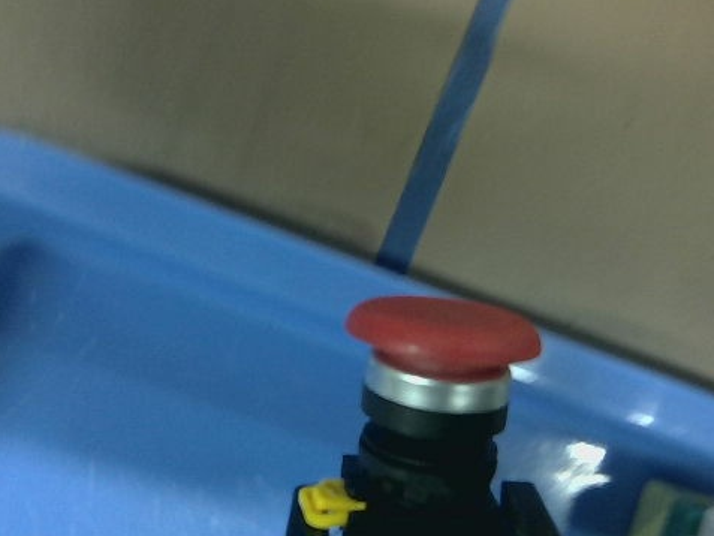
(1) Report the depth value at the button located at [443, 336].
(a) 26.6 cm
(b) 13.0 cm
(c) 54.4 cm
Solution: (b)
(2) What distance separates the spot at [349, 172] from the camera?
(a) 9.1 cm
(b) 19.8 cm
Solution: (b)
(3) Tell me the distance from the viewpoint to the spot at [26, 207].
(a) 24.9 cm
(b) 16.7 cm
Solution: (b)
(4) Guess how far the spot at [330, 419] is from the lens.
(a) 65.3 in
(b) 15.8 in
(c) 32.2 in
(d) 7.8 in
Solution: (d)
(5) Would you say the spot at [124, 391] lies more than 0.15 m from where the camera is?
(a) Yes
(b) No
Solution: (a)
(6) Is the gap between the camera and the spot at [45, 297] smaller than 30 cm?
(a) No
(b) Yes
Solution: (b)
